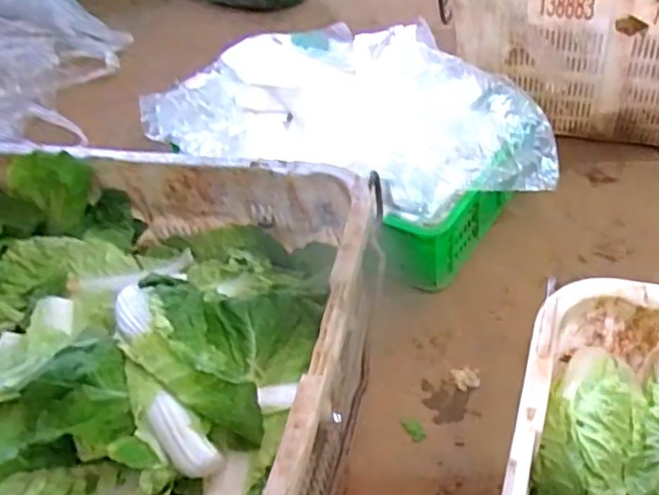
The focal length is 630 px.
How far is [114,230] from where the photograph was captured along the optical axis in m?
0.869

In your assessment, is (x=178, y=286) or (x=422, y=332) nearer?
(x=178, y=286)

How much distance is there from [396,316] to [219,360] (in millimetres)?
413

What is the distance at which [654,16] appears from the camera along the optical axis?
3.383 feet

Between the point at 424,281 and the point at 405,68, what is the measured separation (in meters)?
0.416

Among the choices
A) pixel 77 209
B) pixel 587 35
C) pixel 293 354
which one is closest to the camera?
pixel 293 354

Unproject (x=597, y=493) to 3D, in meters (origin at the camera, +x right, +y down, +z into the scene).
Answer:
(0.209, 0.193, 0.448)

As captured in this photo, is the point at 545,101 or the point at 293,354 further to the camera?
the point at 545,101

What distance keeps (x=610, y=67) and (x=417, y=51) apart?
363 millimetres

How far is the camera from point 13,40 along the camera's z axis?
1.681m

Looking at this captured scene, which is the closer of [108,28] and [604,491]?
[604,491]

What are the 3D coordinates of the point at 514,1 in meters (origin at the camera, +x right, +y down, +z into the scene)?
(0.334, -0.437, 1.113)

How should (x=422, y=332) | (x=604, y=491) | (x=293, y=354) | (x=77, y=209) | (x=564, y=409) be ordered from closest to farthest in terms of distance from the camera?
(x=604, y=491), (x=564, y=409), (x=293, y=354), (x=77, y=209), (x=422, y=332)

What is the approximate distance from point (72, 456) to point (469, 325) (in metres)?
0.595

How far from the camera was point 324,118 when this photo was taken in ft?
3.908

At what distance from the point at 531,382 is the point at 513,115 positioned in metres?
0.696

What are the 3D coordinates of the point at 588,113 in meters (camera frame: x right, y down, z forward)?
(0.526, -0.273, 1.216)

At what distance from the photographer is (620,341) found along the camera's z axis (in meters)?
0.597

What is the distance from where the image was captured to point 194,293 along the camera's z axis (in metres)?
0.714

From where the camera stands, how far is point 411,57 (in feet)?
3.949

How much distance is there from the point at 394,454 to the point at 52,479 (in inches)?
16.24

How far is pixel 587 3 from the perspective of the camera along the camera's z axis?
1.064 meters

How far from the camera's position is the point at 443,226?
100.1cm
